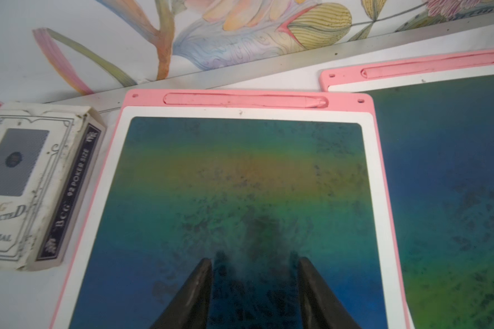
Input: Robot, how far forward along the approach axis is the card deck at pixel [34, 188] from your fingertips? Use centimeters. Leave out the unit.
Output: 3.3
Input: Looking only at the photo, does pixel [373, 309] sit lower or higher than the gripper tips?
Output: Lower
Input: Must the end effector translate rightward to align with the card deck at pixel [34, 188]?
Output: No
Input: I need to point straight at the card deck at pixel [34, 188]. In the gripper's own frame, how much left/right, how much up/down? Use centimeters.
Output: left: 13.5; up: 2.4
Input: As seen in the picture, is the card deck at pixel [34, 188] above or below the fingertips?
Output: Above
